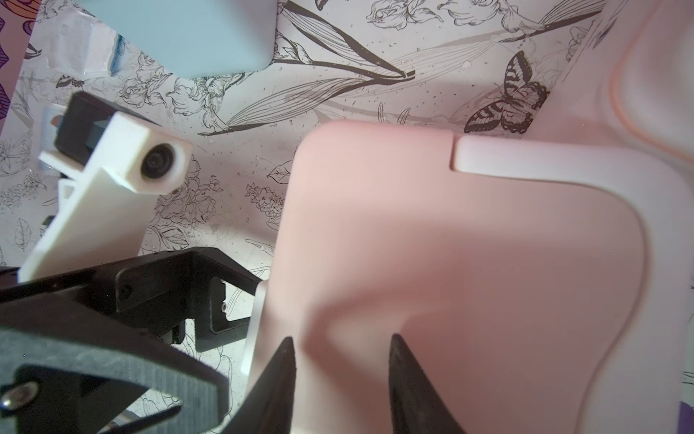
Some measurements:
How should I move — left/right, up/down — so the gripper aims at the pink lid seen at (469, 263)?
50 mm to the right / 29 mm up
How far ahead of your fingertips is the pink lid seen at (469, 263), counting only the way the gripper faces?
approx. 15 mm
